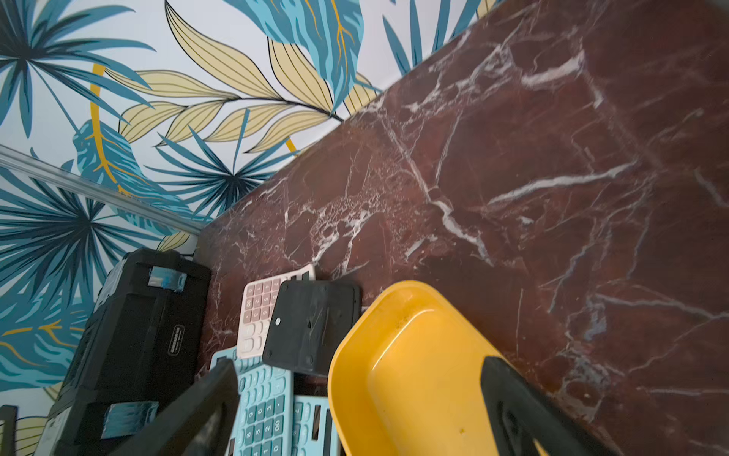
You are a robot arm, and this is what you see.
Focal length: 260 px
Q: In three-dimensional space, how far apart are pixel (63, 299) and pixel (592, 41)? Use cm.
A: The distance is about 111.3 centimetres.
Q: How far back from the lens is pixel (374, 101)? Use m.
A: It's roughly 0.545 metres from the lens.
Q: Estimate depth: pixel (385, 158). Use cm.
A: That's 46.0 centimetres.
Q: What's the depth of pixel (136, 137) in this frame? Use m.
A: Roughly 0.623 metres from the viewpoint.
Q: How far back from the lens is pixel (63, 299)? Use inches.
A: Roughly 24.4 inches.
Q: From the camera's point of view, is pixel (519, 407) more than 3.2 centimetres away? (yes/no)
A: yes
